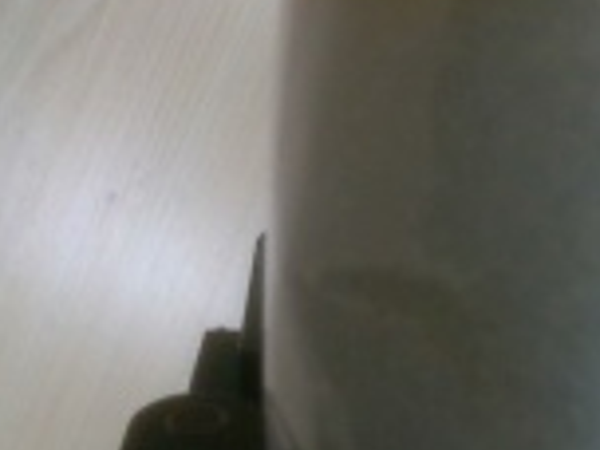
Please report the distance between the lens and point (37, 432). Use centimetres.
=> 36.8 cm
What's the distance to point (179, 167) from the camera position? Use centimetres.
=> 41.0 cm
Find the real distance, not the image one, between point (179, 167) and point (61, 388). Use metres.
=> 0.114 m
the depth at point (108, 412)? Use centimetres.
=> 42.5 cm
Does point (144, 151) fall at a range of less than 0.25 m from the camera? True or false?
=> false
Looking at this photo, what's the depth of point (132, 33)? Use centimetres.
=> 33.3 cm
